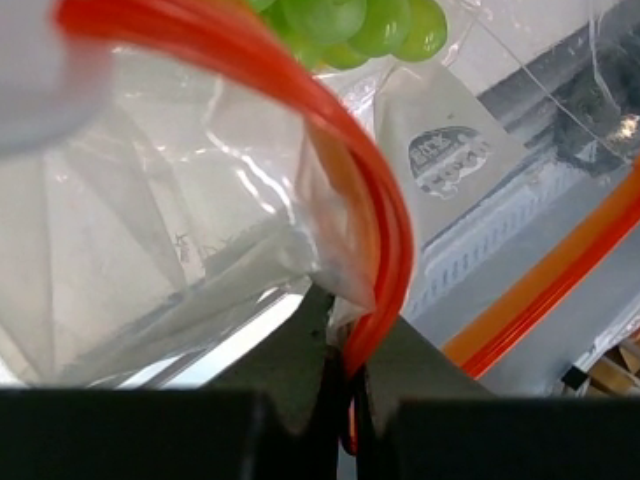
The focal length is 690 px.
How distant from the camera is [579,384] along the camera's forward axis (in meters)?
0.873

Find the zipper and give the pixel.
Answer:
(384, 228)

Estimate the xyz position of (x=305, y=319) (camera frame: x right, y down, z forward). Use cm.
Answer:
(-0.2, 1.2, 11.0)

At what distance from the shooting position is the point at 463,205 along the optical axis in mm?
453

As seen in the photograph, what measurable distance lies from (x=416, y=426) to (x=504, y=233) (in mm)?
500

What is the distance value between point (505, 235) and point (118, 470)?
51.2cm

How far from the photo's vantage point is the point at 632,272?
862mm

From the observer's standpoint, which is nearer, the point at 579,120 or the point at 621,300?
the point at 579,120

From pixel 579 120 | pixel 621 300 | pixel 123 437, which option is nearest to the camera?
pixel 123 437

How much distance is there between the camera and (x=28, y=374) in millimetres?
279

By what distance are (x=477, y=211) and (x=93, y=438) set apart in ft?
1.483

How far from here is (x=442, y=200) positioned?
43.1 cm

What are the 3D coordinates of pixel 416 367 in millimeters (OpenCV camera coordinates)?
(13, 16, 90)

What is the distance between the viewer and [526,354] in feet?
2.376

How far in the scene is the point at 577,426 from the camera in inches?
1.30

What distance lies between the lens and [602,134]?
0.524 m

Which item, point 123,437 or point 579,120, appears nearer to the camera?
point 123,437

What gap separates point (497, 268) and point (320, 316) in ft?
1.489
